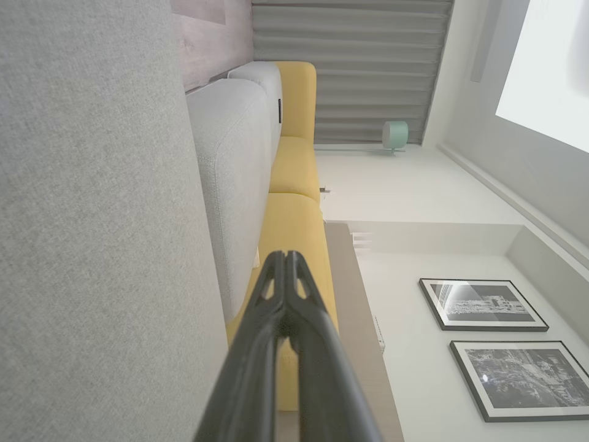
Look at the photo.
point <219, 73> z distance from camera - 193.1 cm
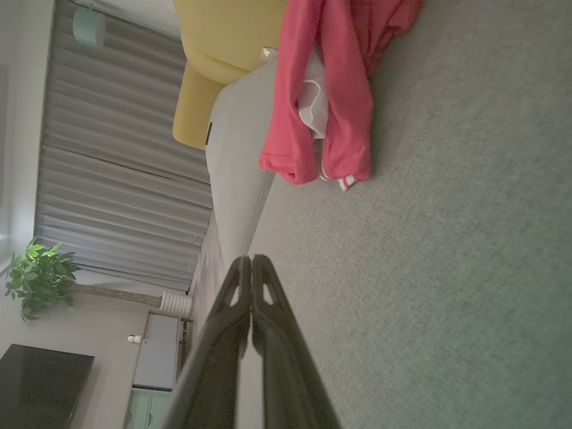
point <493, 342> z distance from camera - 12.7 cm
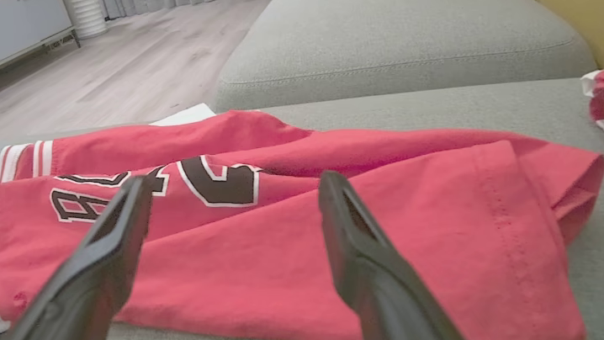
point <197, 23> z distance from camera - 288.4 cm
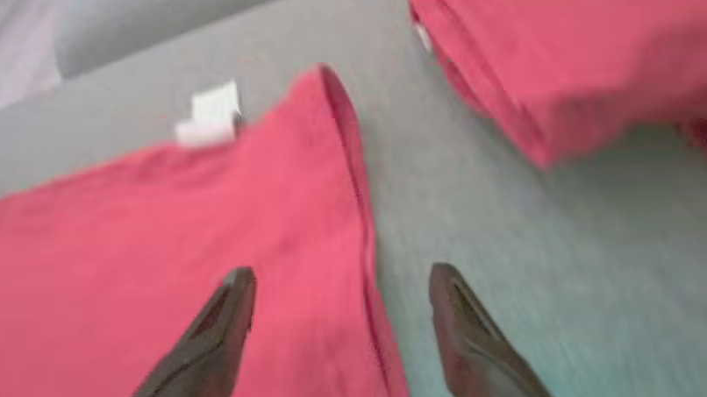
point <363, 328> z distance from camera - 12.0 cm
